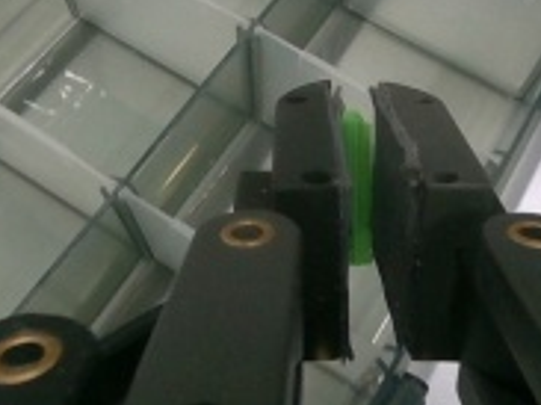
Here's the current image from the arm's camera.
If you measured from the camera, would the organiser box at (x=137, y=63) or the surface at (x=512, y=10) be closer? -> surface at (x=512, y=10)
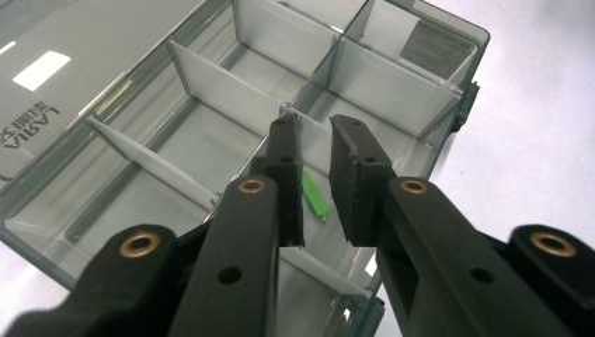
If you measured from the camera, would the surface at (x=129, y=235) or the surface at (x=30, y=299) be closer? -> surface at (x=129, y=235)
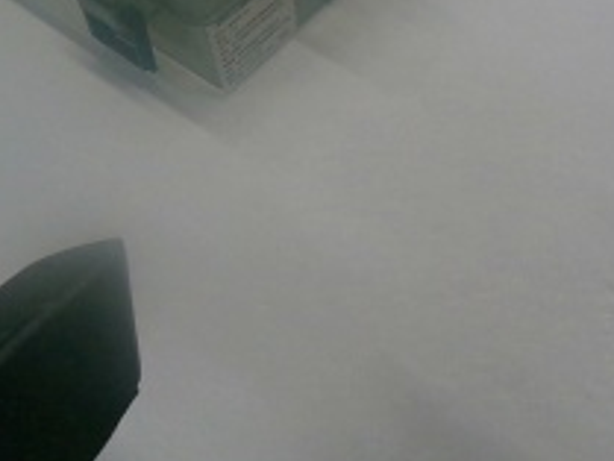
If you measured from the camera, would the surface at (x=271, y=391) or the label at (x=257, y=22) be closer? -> surface at (x=271, y=391)
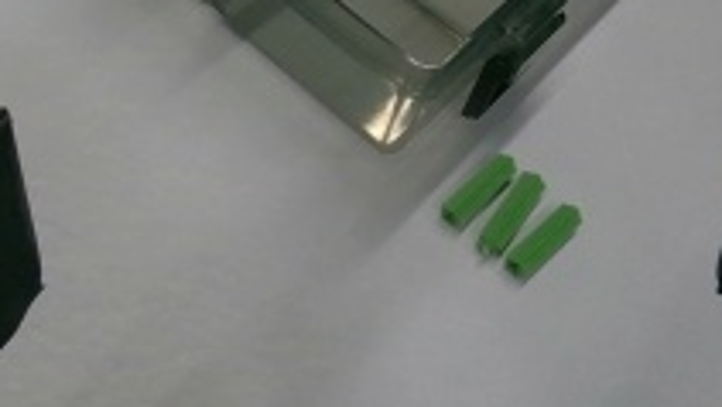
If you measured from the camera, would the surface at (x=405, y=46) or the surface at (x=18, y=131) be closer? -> surface at (x=18, y=131)
